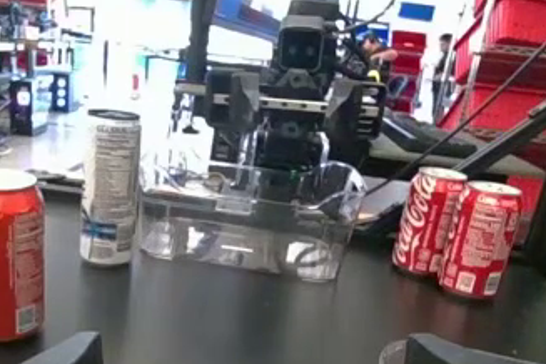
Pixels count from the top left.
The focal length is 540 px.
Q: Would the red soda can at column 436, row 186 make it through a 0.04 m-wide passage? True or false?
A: false
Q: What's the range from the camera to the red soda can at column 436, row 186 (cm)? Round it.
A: ~62 cm
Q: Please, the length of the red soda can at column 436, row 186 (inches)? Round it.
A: ~5 in
